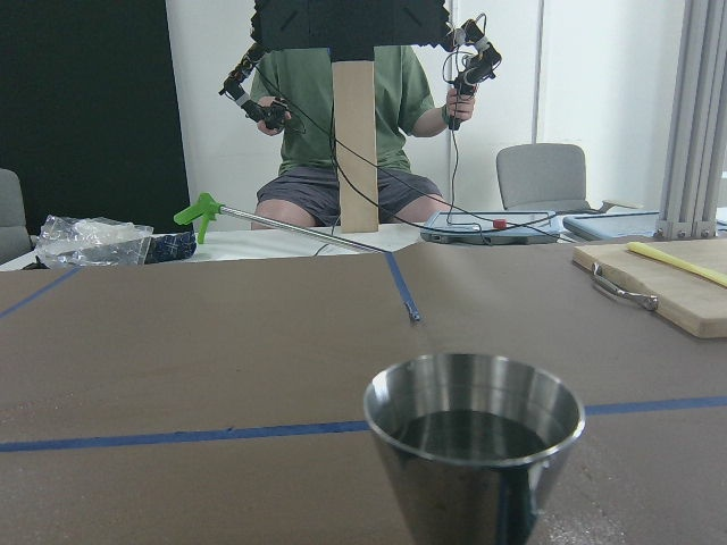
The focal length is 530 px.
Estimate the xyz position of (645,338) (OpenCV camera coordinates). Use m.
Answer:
(0.222, 0.050, 0.417)

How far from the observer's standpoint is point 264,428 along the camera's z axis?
0.32m

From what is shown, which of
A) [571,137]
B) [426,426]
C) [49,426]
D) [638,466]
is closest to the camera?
[426,426]

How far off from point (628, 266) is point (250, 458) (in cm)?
43.7

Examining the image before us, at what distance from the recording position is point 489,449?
0.13 m

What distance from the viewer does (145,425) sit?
12.81 inches

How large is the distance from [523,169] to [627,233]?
126.2 centimetres

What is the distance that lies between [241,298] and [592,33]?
2543 millimetres

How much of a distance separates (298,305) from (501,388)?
0.40m

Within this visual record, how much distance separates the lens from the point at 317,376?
378 mm

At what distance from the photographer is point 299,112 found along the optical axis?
1.63 meters

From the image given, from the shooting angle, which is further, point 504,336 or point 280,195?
point 280,195

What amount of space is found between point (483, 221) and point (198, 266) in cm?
74.3

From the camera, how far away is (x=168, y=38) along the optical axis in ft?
7.44

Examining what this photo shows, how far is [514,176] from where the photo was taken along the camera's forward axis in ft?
7.40

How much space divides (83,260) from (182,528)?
2.587 ft

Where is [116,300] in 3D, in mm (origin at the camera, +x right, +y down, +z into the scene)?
(-261, 26, 556)

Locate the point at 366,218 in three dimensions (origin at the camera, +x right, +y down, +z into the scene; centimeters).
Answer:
(0.6, -13.9, 128.8)

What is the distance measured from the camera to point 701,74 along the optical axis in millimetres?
634

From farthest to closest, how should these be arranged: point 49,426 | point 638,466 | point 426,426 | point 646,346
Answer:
point 646,346, point 49,426, point 638,466, point 426,426

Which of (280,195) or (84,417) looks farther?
(280,195)

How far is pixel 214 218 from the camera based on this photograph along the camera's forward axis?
122.1 centimetres
